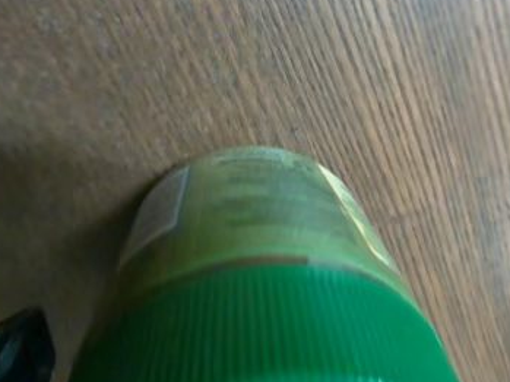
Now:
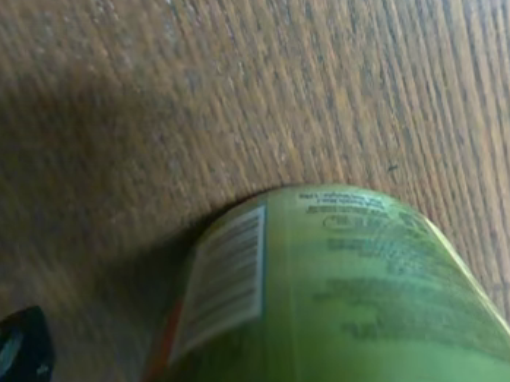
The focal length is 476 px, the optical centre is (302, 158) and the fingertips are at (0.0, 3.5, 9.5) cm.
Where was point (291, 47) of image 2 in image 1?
[199, 42]
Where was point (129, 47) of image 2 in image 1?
[72, 54]
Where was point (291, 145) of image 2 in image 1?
[210, 119]
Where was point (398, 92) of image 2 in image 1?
[288, 70]
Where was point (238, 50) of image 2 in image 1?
[159, 48]
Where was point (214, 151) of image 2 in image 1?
[149, 130]
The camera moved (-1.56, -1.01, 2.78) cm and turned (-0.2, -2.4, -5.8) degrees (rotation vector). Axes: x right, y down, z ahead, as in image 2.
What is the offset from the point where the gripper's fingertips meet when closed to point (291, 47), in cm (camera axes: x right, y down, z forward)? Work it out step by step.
Same point in image 1: (199, 42)
Lens distortion: small
Without the rotation = (199, 42) rotated by (0.2, 2.4, 5.8) degrees = (232, 32)
Disparity in x = 232 - 291 = -59 px
Pixels from centre = 232 - 302 = -70 px
Depth = (focal length * move right - pixels from centre * move ahead) / disparity = (476 * (-1.56) - (-70) * 2.78) / (-59) = (-742.56 - (-194.6)) / (-59) = -547.96 / (-59) = 9.3 cm
Right of the camera = (x - centre x) * depth / focal length = (291 - 302) * 9.3 / 476 = -0.2 cm
Down from the camera = (y - centre y) * depth / focal length = (47 - 158) * 9.3 / 476 = -2.2 cm
Offset = (right, down, depth) - fingertips = (-0.2, -2.2, 9.3) - (0.0, 3.5, 9.5) = (-0.2, -5.7, -0.2) cm
Would the fingertips close on that exact spot? no
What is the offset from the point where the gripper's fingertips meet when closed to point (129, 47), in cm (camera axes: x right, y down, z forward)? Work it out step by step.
Same point in image 1: (72, 54)
Lens distortion: small
Without the rotation = (72, 54) rotated by (0.2, 2.4, 5.8) degrees = (107, 33)
Disparity in x = 107 - 129 = -22 px
Pixels from centre = 107 - 302 = -195 px
Depth = (focal length * move right - pixels from centre * move ahead) / disparity = (476 * (-1.56) - (-195) * 2.78) / (-22) = (-742.56 - (-542.1)) / (-22) = -200.46 / (-22) = 9.1 cm
Right of the camera = (x - centre x) * depth / focal length = (129 - 302) * 9.1 / 476 = -3.3 cm
Down from the camera = (y - centre y) * depth / focal length = (47 - 158) * 9.1 / 476 = -2.1 cm
Offset = (right, down, depth) - fingertips = (-3.3, -2.1, 9.1) - (0.0, 3.5, 9.5) = (-3.3, -5.6, -0.4) cm
Would the fingertips close on that exact spot? no
